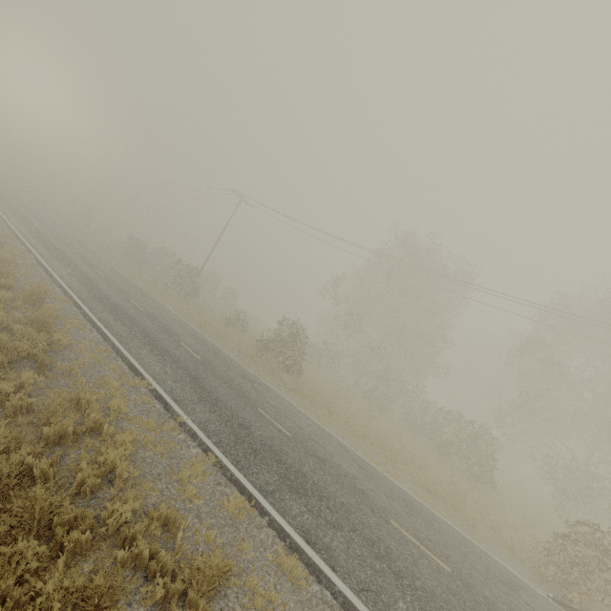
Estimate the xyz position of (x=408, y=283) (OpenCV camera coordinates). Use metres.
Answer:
(9.12, -1.99, 27.14)

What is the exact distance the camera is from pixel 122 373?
988 cm

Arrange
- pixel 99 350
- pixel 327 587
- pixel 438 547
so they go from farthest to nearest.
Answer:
pixel 99 350
pixel 438 547
pixel 327 587

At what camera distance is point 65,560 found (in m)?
4.21

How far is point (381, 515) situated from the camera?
29.7 feet

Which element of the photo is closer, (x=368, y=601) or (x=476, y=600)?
(x=368, y=601)

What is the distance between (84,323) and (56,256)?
11.1 metres

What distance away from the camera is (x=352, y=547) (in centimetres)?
712

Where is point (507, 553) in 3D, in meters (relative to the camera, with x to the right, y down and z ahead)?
(7.66, 9.40, 11.59)

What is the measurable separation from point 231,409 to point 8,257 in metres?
12.7

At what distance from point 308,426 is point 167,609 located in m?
9.29

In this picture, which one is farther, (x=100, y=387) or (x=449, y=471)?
(x=449, y=471)

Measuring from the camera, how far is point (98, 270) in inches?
858

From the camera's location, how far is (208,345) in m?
17.8

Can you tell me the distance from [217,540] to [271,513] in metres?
1.55

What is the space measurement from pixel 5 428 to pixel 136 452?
7.81ft

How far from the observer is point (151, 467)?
6680 millimetres

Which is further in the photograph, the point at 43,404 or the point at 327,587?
the point at 43,404

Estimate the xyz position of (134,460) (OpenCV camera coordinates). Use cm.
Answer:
(-371, 336, 661)

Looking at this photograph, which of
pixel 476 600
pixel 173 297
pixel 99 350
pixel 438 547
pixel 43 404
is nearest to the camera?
pixel 43 404
